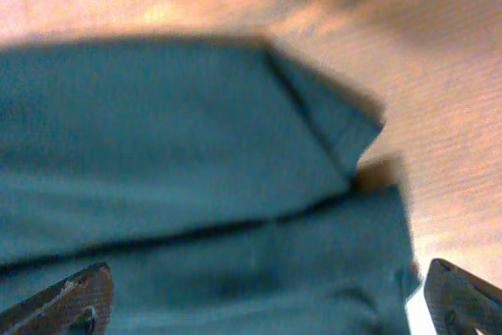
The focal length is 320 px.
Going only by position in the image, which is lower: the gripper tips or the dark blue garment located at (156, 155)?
the gripper tips
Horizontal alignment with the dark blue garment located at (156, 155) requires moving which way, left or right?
left
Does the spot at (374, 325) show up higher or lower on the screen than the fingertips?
lower
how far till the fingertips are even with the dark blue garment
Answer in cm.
13.7 cm
